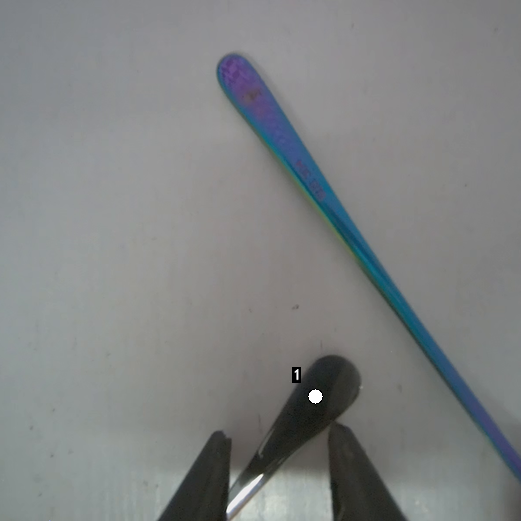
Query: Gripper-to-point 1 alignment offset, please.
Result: You'd go 0.7 inches to the right and 0.4 inches up.
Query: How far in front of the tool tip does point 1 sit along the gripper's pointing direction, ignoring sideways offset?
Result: 0.3 inches from the fingertips.
